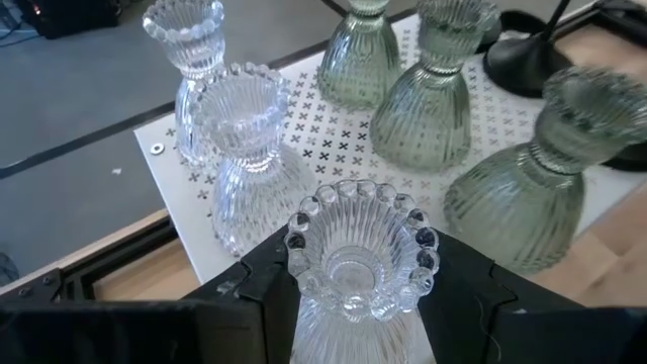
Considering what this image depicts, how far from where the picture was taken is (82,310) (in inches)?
1.37

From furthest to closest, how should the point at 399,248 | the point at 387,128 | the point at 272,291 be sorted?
the point at 387,128, the point at 399,248, the point at 272,291

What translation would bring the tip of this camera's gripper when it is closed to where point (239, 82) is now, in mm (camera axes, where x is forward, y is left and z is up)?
(25, 46, 62)

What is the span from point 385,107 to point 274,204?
0.330 feet

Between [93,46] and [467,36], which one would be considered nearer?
[467,36]

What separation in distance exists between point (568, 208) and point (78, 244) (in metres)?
1.568

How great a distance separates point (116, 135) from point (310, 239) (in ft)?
5.999

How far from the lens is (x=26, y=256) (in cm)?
124.3

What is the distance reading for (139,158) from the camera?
1.510 metres

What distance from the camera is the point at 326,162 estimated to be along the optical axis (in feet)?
0.706

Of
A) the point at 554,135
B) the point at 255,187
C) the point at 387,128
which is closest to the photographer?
the point at 554,135

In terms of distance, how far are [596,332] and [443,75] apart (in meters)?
0.170

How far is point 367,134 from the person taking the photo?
22.9cm

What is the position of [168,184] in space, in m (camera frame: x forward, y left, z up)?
(0.209, 0.101, 0.001)

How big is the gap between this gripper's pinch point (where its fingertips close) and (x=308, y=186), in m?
0.087

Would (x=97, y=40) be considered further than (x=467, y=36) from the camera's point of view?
Yes

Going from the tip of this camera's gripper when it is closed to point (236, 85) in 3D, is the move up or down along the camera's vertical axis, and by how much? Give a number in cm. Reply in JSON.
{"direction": "up", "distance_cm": 6.0}

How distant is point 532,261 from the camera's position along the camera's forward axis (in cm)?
17.4

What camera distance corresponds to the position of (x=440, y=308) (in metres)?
0.079

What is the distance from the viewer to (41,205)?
54.04 inches

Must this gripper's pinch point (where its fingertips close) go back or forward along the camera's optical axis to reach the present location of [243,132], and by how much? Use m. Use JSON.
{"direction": "forward", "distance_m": 0.019}

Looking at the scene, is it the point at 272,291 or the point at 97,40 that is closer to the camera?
the point at 272,291

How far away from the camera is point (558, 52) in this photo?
26.1 cm

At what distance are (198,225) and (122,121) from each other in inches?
69.54

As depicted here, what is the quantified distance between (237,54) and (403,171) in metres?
2.032

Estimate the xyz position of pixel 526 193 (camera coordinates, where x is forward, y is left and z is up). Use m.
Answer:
(0.162, -0.100, -0.004)

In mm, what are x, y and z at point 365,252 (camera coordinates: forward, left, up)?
(99, -12, -20)
